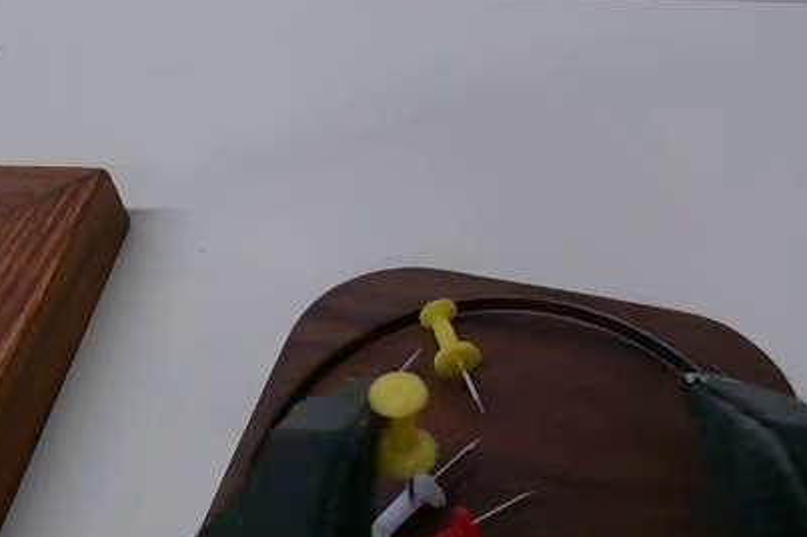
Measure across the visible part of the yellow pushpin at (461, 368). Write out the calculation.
Physical size ~ 2.2 cm
Opposite edges: (429, 303), (482, 411)
Size in pixels = sqrt((482 - 429)**2 + (411 - 303)**2) = 120 px
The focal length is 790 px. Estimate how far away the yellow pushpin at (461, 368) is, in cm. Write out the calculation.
Distance from the camera = focal length * physical size / size in pixels = 790 * 2.2 / 120 = 14.5 cm
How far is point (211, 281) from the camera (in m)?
0.163
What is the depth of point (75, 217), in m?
0.156
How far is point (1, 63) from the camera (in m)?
0.211
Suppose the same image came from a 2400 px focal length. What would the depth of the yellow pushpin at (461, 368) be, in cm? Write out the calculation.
Distance from the camera = focal length * physical size / size in pixels = 2400 * 2.2 / 120 = 44.0 cm
